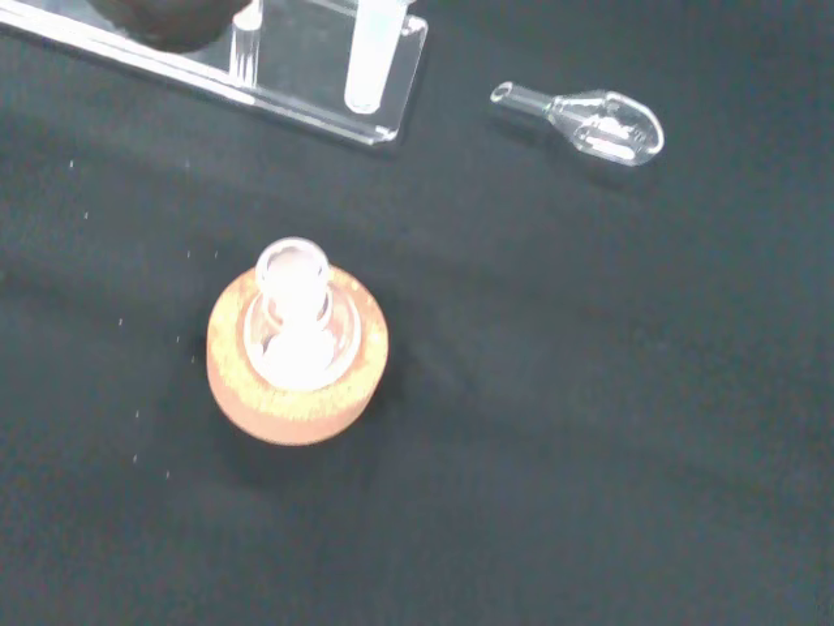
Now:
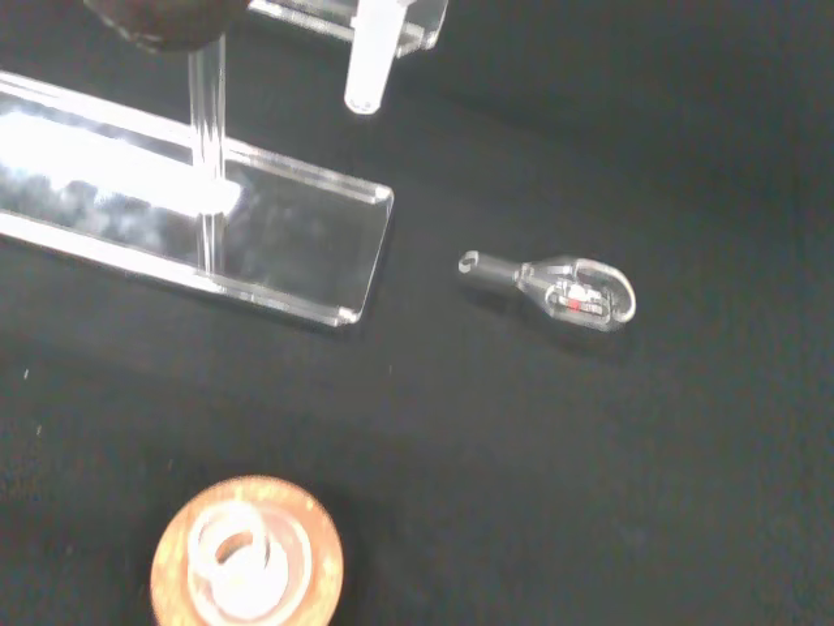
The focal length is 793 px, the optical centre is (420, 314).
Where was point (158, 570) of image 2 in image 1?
[214, 329]
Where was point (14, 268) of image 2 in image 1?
[53, 65]
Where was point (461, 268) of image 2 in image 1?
[493, 97]
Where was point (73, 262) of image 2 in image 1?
[111, 65]
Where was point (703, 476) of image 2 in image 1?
[723, 300]
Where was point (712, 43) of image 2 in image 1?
out of view
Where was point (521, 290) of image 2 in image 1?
[552, 122]
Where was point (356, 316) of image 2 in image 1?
[392, 134]
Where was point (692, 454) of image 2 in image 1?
[714, 280]
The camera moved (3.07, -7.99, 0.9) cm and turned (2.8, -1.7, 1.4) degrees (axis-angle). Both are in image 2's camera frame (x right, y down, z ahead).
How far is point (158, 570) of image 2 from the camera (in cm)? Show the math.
Same point in image 1: (214, 329)
Lens distortion: small
Corrected for the turn = (214, 329) rotated by (-2.8, 1.7, -1.4) degrees = (239, 372)
Disparity in y = 372 - 570 = -198 px
Pixels from centre = 372 - 314 = 58 px
Depth = (focal length * move down - pixels from centre * move ahead) / disparity = (793 * (-7.99) - 58 * 0.9) / (-198) = (-6336.07 - 52.2) / (-198) = -6388.27 / (-198) = 32.3 cm
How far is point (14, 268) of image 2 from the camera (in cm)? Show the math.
Same point in image 1: (53, 65)
Lens distortion: small
Corrected for the turn = (53, 65) rotated by (-2.8, 1.7, -1.4) degrees = (81, 118)
Disparity in y = 118 - 268 = -150 px
Pixels from centre = 118 - 314 = -196 px
Depth = (focal length * move down - pixels from centre * move ahead) / disparity = (793 * (-7.99) - (-196) * 0.9) / (-150) = (-6336.07 - (-176.4)) / (-150) = -6159.67 / (-150) = 41.1 cm
